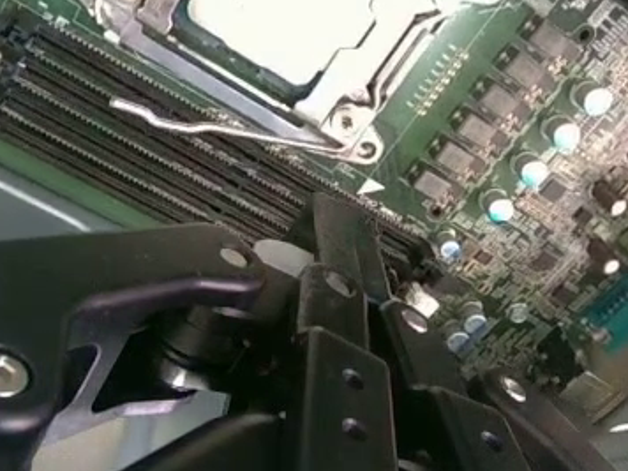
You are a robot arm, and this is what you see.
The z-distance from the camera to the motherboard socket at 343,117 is 20.6 centimeters.
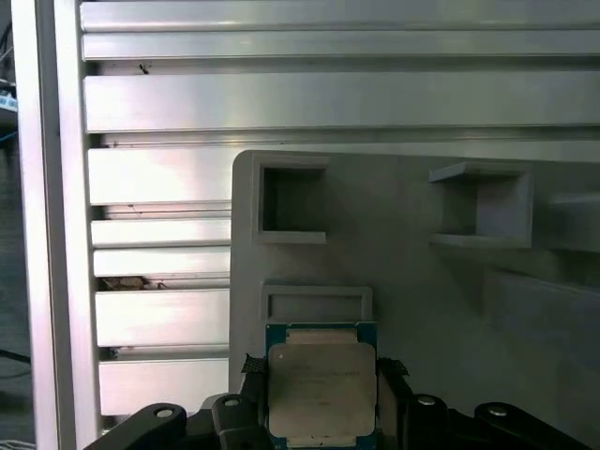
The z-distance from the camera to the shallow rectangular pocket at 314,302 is 19.1 centimeters.
